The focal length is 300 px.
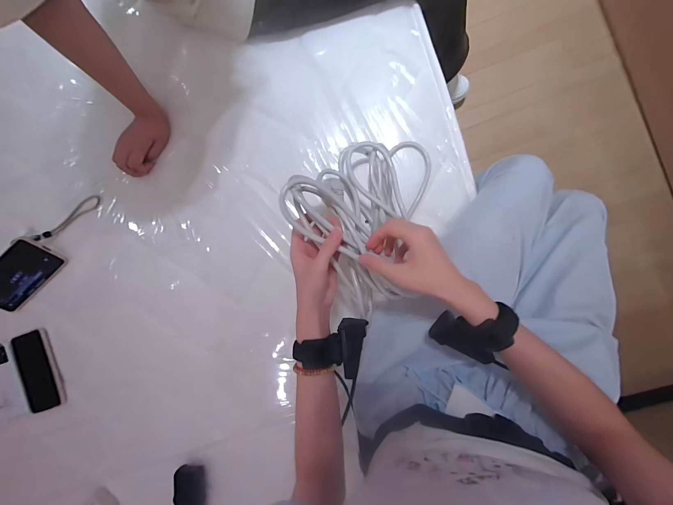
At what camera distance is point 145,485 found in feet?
1.92

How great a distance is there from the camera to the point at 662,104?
2.689ft

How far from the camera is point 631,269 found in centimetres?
103.0

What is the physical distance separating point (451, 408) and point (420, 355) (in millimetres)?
75

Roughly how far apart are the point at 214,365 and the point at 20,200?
0.52 m

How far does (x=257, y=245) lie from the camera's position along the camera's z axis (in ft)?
1.77

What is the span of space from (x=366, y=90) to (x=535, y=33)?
0.90 metres

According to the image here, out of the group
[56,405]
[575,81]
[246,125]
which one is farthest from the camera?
[575,81]

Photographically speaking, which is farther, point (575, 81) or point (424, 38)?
point (575, 81)

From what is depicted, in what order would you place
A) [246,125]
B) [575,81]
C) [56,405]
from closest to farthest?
[246,125], [56,405], [575,81]

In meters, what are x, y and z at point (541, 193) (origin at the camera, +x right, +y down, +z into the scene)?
(0.311, -0.089, 0.454)

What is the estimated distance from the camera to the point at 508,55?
1.05 metres

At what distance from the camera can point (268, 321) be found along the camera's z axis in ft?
1.85

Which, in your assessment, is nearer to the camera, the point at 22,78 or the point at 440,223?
the point at 440,223

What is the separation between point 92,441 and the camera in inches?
24.27

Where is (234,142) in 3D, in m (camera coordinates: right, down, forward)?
(-0.185, -0.199, 0.543)

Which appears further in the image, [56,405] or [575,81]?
[575,81]

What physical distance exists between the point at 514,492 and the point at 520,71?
127.8 centimetres

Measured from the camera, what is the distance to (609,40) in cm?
89.7

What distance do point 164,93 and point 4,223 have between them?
41.3 centimetres

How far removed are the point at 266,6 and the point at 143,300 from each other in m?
0.57

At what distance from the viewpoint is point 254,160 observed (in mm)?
533

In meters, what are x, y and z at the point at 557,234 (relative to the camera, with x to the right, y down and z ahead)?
(0.380, -0.031, 0.515)
